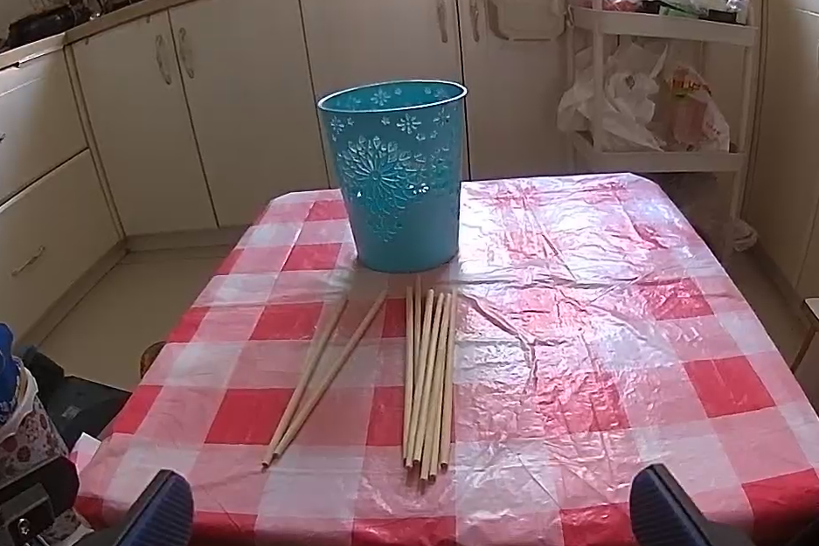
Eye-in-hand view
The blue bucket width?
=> 11.1 cm.
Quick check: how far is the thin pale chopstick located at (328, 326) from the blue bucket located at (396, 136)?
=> 16.4 cm.
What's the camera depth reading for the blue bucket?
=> 41.5 cm.
